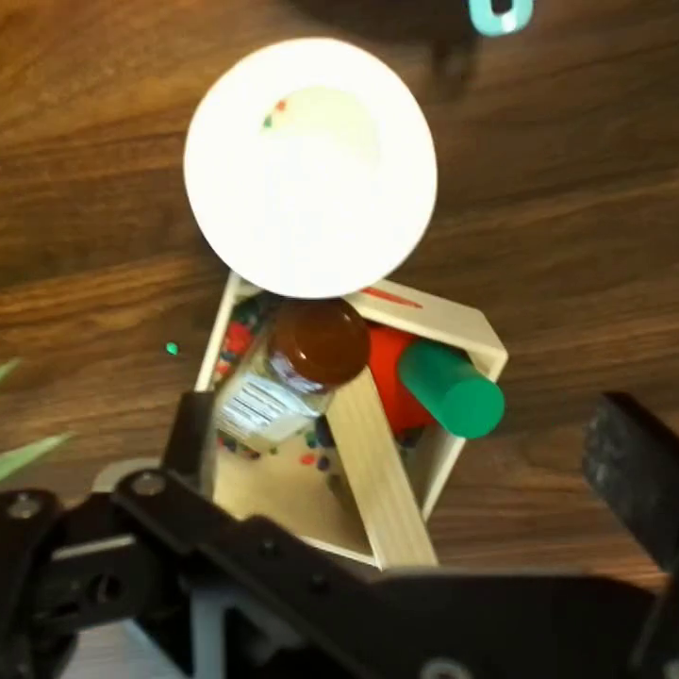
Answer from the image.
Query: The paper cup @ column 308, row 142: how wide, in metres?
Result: 0.09 metres.
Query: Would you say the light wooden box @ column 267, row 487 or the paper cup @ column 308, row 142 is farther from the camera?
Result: The light wooden box.
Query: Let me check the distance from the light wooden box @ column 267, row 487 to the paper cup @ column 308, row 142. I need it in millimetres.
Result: 201 millimetres.
